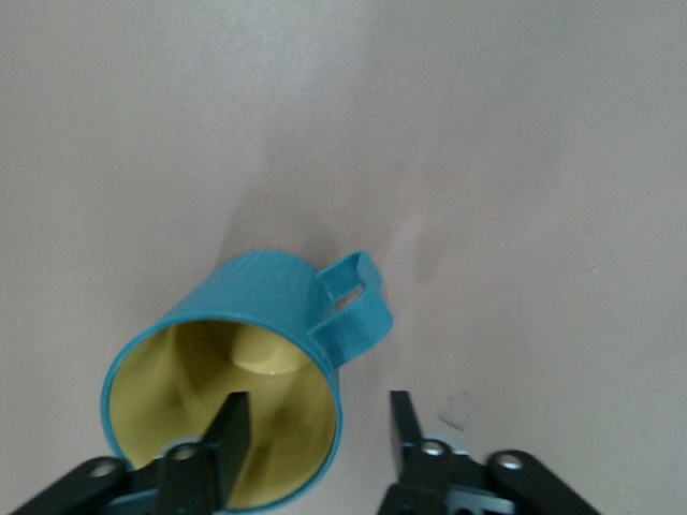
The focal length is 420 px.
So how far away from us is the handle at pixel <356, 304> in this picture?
6.1 inches from the camera.
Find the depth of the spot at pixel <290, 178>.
About 8.5 inches.
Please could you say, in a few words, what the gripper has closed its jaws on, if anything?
Nothing, the jaws are open
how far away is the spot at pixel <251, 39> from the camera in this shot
Looks like 8.0 inches.
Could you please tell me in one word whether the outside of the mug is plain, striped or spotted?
Plain
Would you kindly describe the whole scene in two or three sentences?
A blue mug with a yellow interior is on a pale, mostly bare surface, with its open end facing the camera and its handle pointing to the upper right. The two black fingers of a gripper reach in from the bottom edge, spread apart, with the left one in front of the mug's opening and the right one beside the mug.
